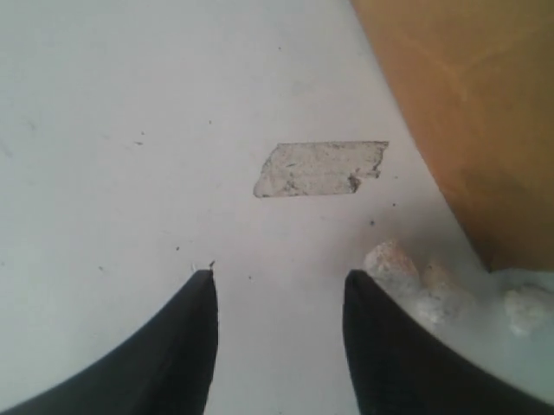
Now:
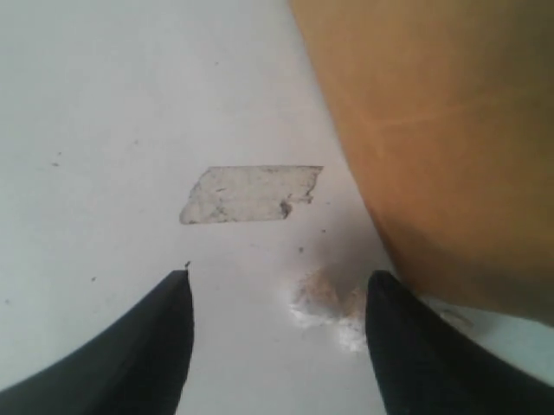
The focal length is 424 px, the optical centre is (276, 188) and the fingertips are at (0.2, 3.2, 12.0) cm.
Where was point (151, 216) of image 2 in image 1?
[227, 190]
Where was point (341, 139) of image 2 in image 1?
[405, 115]
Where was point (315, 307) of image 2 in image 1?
[394, 276]
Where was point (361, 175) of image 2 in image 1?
[429, 146]
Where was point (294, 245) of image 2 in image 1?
[365, 218]
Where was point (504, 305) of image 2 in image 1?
out of view
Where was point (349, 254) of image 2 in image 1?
[421, 227]
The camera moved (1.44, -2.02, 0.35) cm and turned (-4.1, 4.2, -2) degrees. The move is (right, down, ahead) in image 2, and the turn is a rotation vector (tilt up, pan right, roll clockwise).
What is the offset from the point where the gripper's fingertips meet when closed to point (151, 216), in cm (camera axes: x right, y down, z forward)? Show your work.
In image 1: (227, 190)
Lens distortion: small
Without the rotation = (227, 190) rotated by (4.1, -4.2, 2) degrees = (196, 157)
Parallax in y = 157 − 216 = -59 px
Pixels from centre = 157 − 188 = -31 px
Depth = (focal length × move down − pixels from centre × move ahead) / parallax = (424 × (-2.02) − (-31) × 0.35) / (-59) = (-856.48 − (-10.85)) / (-59) = -845.63 / (-59) = 14.3 cm
Right of the camera = (x − centre x) × depth / focal length = (151 − 276) × 14.3 / 424 = -4.2 cm
Down from the camera = (y − centre y) × depth / focal length = (216 − 188) × 14.3 / 424 = 0.9 cm
Offset = (right, down, depth) − fingertips = (-4.2, 0.9, 14.3) − (0.2, 3.2, 12.0) = (-4.4, -2.3, 2.3) cm
Would the fingertips close on that exact spot? no
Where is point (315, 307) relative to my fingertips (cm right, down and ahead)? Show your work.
In image 1: (394, 276)
Lens distortion: small
Without the rotation = (394, 276) rotated by (4.1, -4.2, 2) degrees = (357, 247)
Parallax in y = 247 − 307 = -60 px
Pixels from centre = 247 − 188 = 59 px
Depth = (focal length × move down − pixels from centre × move ahead) / parallax = (424 × (-2.02) − 59 × 0.35) / (-60) = (-856.48 − 20.65) / (-60) = -877.13 / (-60) = 14.6 cm
Right of the camera = (x − centre x) × depth / focal length = (315 − 276) × 14.6 / 424 = 1.3 cm
Down from the camera = (y − centre y) × depth / focal length = (307 − 188) × 14.6 / 424 = 4.1 cm
Offset = (right, down, depth) − fingertips = (1.3, 4.1, 14.6) − (0.2, 3.2, 12.0) = (1.1, 0.9, 2.6) cm
Would the fingertips close on that exact spot? no
